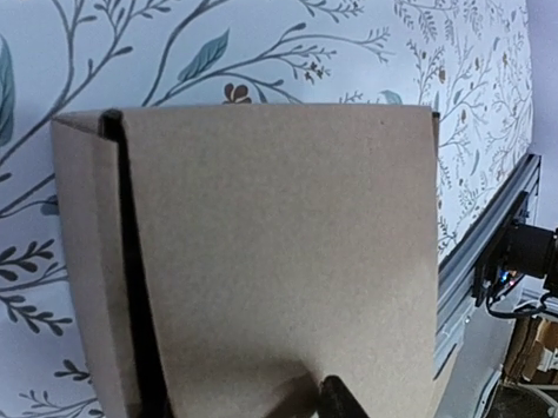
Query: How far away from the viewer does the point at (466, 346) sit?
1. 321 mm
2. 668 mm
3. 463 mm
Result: 3
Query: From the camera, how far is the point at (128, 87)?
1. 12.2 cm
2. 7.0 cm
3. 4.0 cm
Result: 1
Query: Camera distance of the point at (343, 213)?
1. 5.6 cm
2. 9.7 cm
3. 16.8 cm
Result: 2
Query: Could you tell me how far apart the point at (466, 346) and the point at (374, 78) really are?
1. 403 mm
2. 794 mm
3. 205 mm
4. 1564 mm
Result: 1
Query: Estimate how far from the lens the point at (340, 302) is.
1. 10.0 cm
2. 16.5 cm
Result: 1
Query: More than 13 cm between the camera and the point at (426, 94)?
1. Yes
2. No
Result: 1
